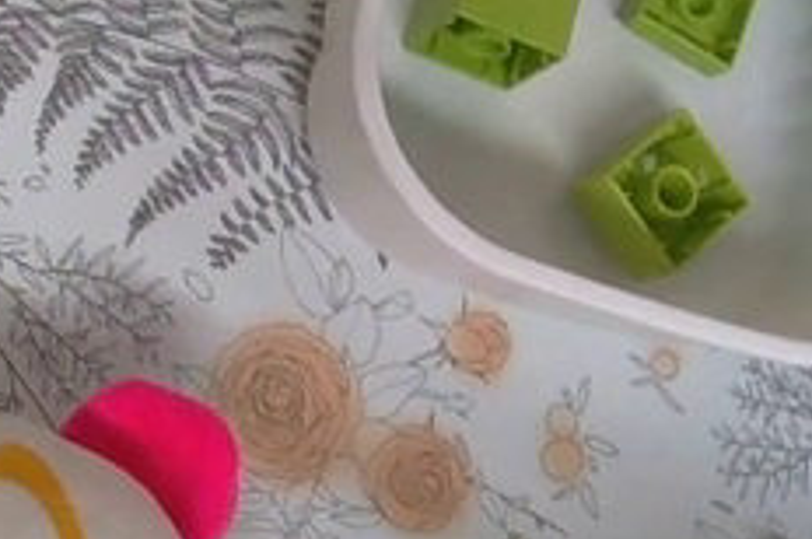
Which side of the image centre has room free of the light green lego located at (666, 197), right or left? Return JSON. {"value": "left"}
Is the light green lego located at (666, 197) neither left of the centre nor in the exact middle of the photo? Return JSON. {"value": "yes"}
